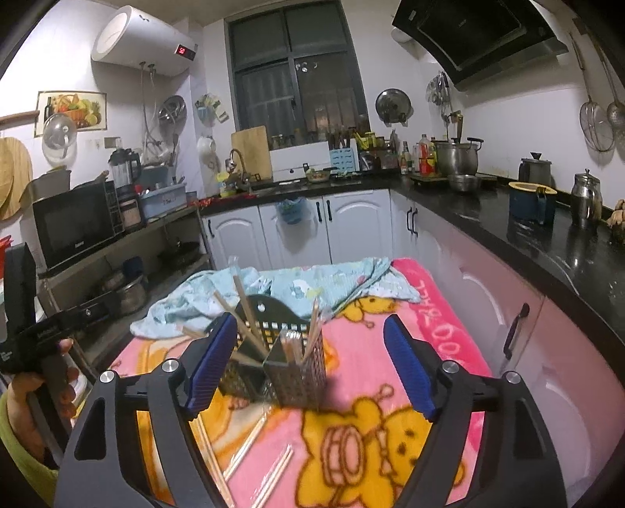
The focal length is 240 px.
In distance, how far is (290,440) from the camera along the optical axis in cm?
25.8

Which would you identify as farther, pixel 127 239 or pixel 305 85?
pixel 305 85

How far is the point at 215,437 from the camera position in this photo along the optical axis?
0.851ft

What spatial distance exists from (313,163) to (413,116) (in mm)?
948

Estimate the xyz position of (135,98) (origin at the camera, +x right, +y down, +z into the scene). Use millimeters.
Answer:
(-1297, -1171, 1116)

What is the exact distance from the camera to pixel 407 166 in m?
1.64

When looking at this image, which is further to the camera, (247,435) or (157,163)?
(157,163)

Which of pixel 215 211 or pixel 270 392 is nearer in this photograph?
pixel 270 392

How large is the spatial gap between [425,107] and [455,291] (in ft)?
5.62

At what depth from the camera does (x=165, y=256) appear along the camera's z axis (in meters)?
1.42

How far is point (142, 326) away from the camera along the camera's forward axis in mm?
522

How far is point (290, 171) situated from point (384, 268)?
1515 millimetres

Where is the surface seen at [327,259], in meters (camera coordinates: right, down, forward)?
(0.110, 0.019, 1.584)

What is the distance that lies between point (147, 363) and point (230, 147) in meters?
1.93

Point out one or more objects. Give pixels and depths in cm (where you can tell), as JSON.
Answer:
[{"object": "dark perforated utensil holder", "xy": [297, 375], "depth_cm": 27.3}, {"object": "black counter", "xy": [547, 242]}, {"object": "crumpled light blue cloth", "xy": [312, 285], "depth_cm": 59.9}]

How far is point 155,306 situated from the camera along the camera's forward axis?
0.61 metres

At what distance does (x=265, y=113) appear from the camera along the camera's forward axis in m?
1.91

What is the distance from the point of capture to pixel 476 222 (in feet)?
1.41
